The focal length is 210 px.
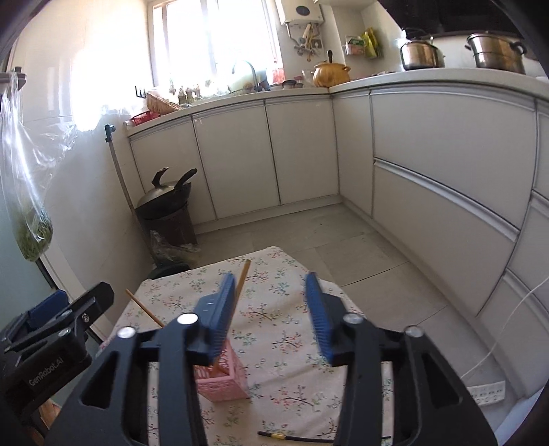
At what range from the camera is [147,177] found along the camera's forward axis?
1.06m

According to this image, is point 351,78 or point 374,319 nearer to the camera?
point 374,319

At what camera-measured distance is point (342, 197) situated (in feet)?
4.44

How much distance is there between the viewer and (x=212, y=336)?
75mm

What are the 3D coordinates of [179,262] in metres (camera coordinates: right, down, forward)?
(-0.428, 0.164, 0.916)

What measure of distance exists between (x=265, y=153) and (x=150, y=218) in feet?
2.31

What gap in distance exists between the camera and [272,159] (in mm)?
1167

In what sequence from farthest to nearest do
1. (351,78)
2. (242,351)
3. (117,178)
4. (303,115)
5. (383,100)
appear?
(351,78) > (303,115) > (117,178) > (383,100) > (242,351)

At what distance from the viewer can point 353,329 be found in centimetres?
7.4

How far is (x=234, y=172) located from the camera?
1.16m

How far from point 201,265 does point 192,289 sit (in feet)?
1.84

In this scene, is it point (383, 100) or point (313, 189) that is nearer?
point (383, 100)

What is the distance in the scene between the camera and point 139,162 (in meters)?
1.01

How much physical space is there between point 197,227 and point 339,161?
0.98m

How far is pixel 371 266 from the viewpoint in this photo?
33.05 inches

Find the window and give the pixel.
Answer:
(209,38)

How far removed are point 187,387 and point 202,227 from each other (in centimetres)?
130.8

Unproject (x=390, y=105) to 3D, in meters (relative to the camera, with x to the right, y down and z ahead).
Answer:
(0.460, -0.466, 0.616)
